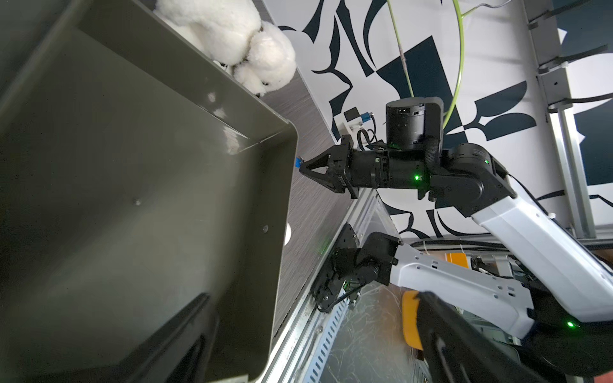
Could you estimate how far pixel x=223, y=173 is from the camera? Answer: Estimated at 0.212 m.
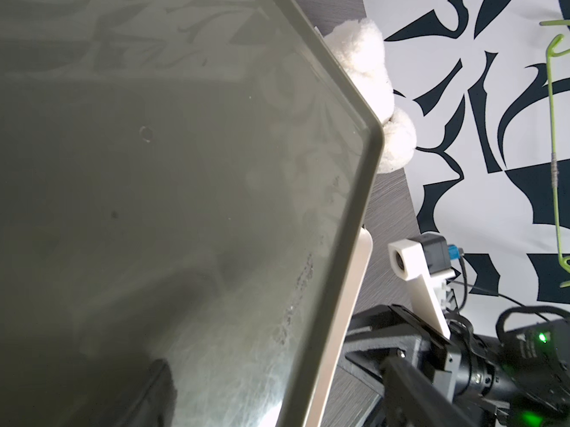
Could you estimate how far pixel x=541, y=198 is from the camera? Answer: Estimated at 0.566 m.
